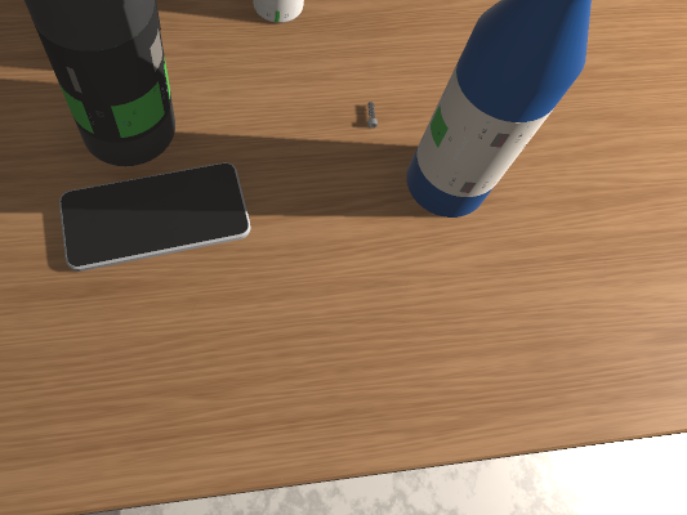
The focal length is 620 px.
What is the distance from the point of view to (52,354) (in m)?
0.48

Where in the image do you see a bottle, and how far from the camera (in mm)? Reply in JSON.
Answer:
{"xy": [523, 54], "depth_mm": 395}

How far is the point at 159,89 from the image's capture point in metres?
0.49

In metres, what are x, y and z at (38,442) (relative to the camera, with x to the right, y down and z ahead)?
(-0.230, 0.140, 0.451)

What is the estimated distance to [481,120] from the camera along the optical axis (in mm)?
448

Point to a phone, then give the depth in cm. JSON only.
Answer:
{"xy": [152, 216], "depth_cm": 52.6}

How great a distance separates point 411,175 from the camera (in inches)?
22.45

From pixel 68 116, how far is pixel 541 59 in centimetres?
41.7

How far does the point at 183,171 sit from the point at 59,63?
0.15m

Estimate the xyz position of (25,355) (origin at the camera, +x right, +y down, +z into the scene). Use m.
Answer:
(-0.253, 0.079, 0.473)

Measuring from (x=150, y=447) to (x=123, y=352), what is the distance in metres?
0.08

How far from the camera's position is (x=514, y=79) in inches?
15.97

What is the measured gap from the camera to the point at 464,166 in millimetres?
500

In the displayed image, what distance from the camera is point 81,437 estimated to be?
457mm

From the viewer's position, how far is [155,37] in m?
0.45
